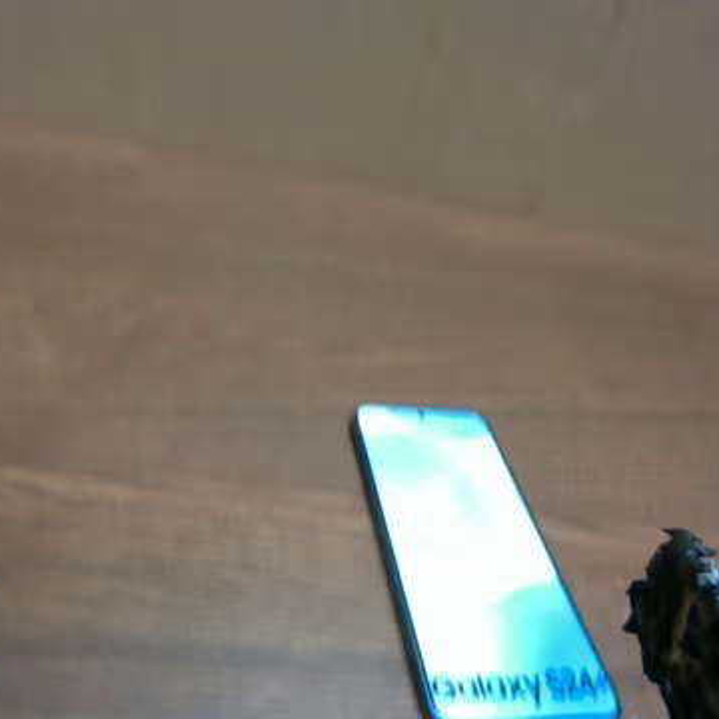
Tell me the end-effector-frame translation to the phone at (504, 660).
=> 3.2 inches right, 5.3 inches down, 3.9 inches forward.
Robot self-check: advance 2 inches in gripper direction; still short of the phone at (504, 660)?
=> Yes.
